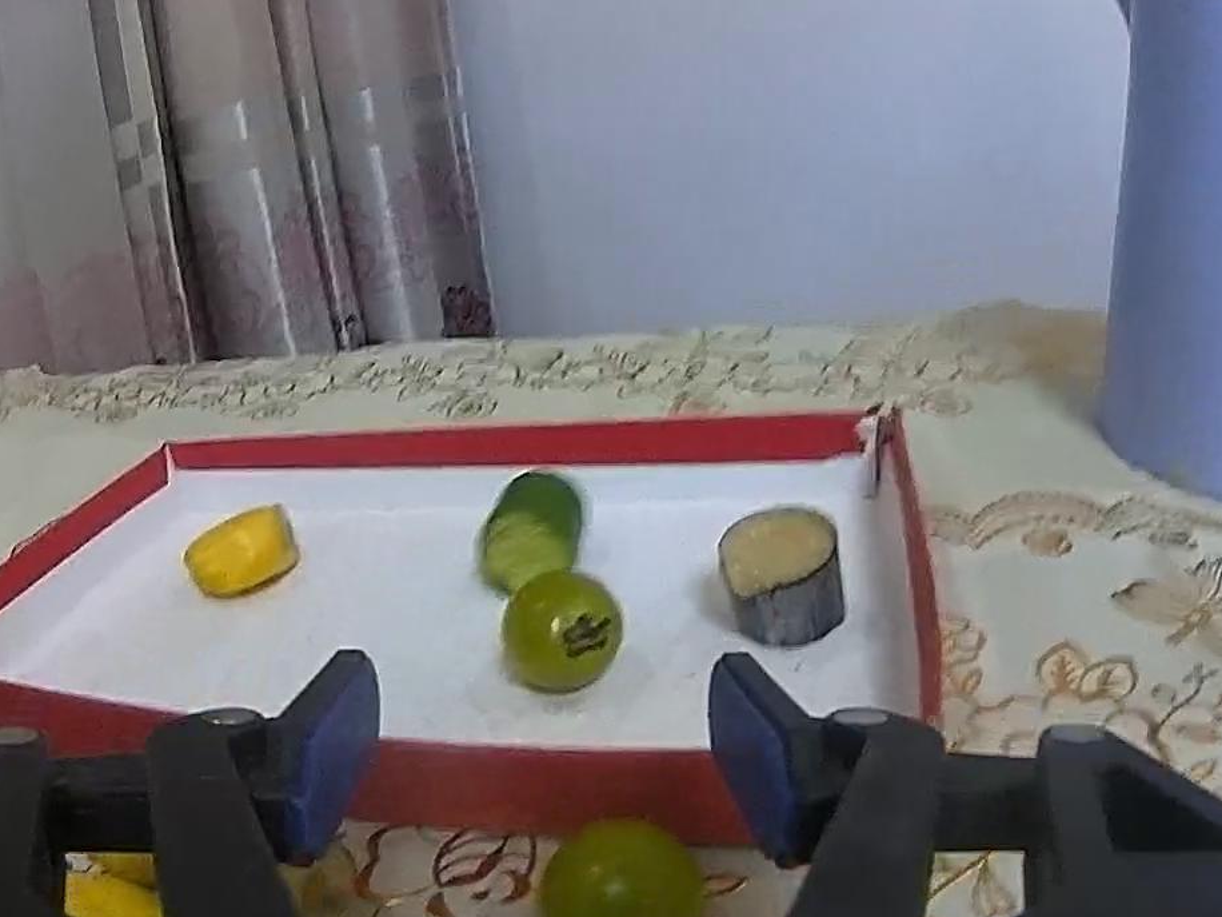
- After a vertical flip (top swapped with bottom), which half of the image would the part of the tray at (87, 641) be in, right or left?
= left
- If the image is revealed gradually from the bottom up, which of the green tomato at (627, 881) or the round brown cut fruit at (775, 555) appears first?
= the green tomato
